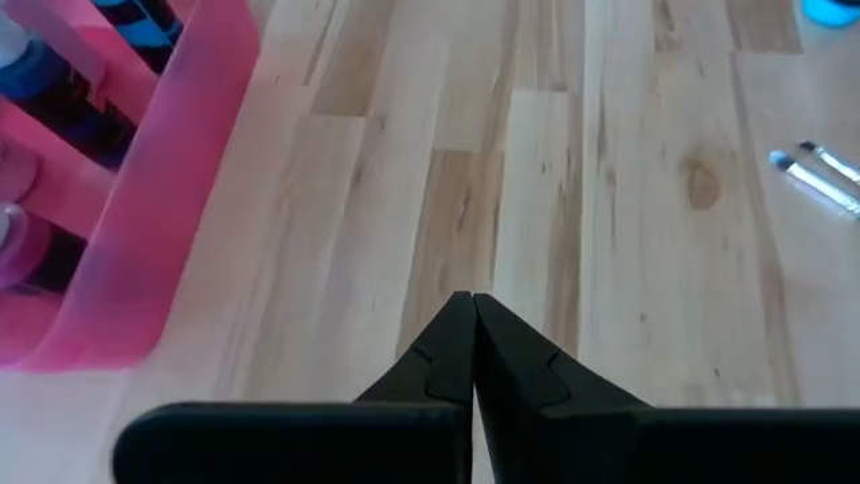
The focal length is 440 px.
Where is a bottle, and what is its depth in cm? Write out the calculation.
Position in the image: (43, 85)
Edge pixels: (37, 119), (75, 68)
Size in pixels = √((75 − 37)² + (119 − 68)²) = 64 px
True size ≈ 3.3 cm
Distance from the camera = focal length × true size ÷ size in pixels = 440 × 3.3 ÷ 64 = 22.7 cm
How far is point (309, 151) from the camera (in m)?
0.266
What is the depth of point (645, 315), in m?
0.213
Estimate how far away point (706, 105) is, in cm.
25.8
